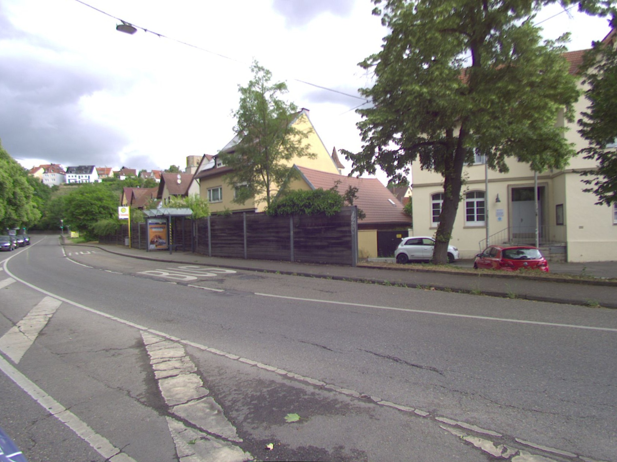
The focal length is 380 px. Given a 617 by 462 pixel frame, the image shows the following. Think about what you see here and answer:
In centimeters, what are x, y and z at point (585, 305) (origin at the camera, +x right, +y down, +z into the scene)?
(501, 131, 728)

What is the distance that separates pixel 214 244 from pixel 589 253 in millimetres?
18822

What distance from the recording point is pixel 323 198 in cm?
1414

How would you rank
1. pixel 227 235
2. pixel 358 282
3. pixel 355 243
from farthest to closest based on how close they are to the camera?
pixel 227 235 → pixel 355 243 → pixel 358 282

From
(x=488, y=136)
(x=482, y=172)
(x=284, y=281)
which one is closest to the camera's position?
(x=284, y=281)

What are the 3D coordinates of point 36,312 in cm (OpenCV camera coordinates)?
(-535, 156, 728)

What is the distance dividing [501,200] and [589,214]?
4.49 m

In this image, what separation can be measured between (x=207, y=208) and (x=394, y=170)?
14.2 meters

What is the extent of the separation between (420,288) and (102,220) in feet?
156

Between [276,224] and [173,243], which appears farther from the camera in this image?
[173,243]

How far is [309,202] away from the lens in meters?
14.4

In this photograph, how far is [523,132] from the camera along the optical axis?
14.2 meters

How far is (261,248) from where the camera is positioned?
1674cm

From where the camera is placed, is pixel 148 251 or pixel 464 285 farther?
pixel 148 251

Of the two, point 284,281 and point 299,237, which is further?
point 299,237

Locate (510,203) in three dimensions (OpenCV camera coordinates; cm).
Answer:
(1184, -155, 2332)

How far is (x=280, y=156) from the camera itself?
56.3 ft

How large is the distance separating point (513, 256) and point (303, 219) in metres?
7.61

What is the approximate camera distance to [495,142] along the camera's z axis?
1463cm

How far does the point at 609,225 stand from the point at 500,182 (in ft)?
18.6

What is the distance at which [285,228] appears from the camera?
15609 millimetres

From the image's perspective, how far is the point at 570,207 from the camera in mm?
20371

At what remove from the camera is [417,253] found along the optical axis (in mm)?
22781
